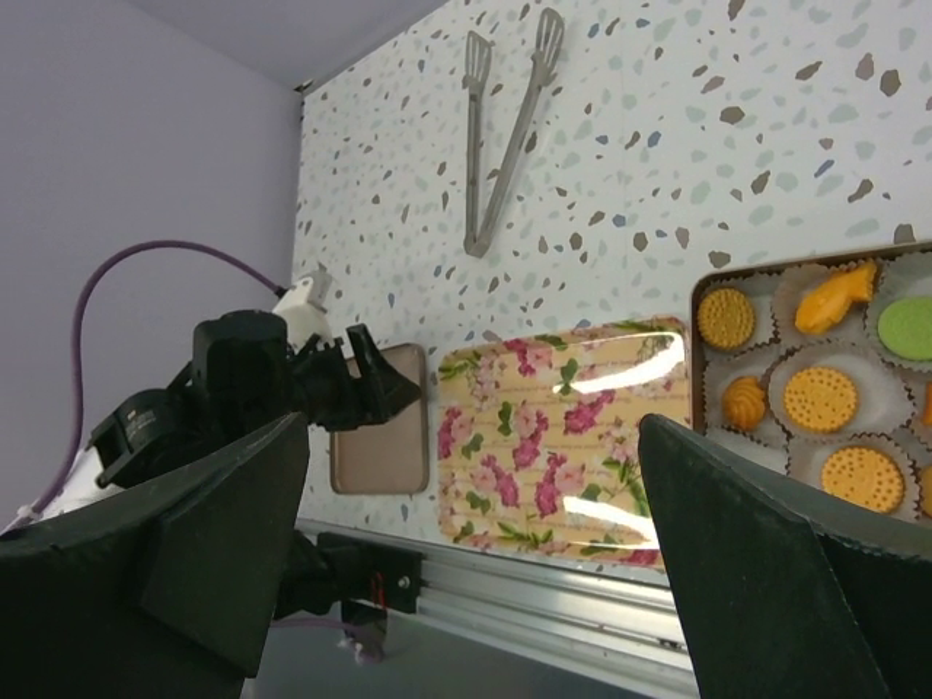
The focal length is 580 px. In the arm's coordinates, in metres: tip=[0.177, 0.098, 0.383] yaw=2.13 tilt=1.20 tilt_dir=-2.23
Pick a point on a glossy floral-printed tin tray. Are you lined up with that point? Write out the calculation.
Glossy floral-printed tin tray: at (542, 411)
Going straight down, the gripper lands at: (807, 454)
Offset right in the image ≈ -0.237 m
Offset up in the image ≈ 0.047 m
Image right, in the arm's axes = (cos(yaw), sin(yaw)) = (cos(2.13), sin(2.13)) = (-0.531, 0.848)
Image up, in the arm's axes = (-sin(yaw), cos(yaw)) = (-0.848, -0.531)
Move = offset right · image right + offset up · image up = -0.237 · (-0.531, 0.848) + 0.047 · (-0.848, -0.531) = (0.086, -0.226) m
Target = tip + move = (0.177, 0.098) + (0.086, -0.226) = (0.263, -0.128) m
Length of the move = √(0.086² + (-0.226)²) = 0.242 m
Lined up (within 0.02 m)? 0.242 ≥ 0.02, so no
